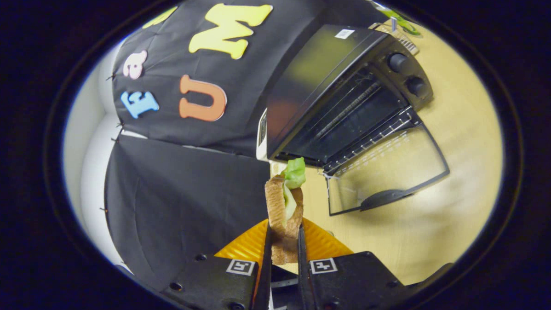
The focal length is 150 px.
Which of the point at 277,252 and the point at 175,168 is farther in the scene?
the point at 175,168

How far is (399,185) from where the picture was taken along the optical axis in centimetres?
20.8

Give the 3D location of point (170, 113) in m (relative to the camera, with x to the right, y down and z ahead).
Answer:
(-0.677, -0.315, 0.762)

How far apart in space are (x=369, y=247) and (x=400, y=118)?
305 mm

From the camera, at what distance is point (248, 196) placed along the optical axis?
0.994 meters

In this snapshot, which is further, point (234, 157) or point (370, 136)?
point (234, 157)

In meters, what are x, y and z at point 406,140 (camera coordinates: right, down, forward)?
(0.253, -0.038, 0.209)

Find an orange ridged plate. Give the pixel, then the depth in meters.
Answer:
(322, 241), 0.087 meters

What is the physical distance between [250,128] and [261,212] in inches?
25.74

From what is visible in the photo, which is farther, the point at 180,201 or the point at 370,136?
the point at 180,201

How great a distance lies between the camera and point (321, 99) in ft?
0.592

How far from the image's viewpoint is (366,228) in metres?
0.245

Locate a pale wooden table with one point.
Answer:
(455, 145)

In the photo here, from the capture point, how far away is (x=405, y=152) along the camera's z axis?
0.686 ft

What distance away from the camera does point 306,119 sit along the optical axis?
0.704 feet

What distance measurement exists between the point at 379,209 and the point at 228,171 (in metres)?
0.937

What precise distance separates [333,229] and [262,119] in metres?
0.501

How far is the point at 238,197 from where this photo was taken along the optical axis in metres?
0.974

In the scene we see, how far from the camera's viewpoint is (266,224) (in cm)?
12.2
